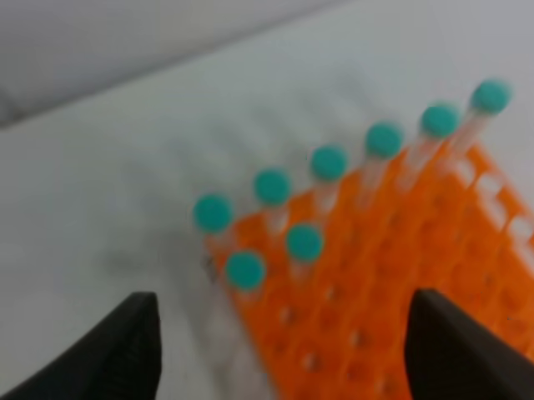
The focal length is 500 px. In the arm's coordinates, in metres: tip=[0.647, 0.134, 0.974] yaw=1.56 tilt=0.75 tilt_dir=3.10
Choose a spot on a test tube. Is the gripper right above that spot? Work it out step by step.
Test tube: at (385, 137)
Spot straight below the gripper: (267, 361)
Gap right in the picture ≈ 0.067 m
Gap up in the picture ≈ 0.119 m
Picture right, in the arm's axes = (cos(yaw), sin(yaw)) = (cos(1.56), sin(1.56)) = (0.011, 1.000)
Picture up, in the arm's axes = (-sin(yaw), cos(yaw)) = (-1.000, 0.011)
Move = gap right × picture right + gap up × picture up = 0.067 × (0.011, 1.000) + 0.119 × (-1.000, 0.011) = (-0.118, 0.068) m
New position = tip + move = (0.647, 0.134) + (-0.118, 0.068) = (0.529, 0.202) m
Length of the move = √((-0.118)² + 0.068²) = 0.136 m
Lined up (within 0.02 m)? 0.136 ≥ 0.02, so no
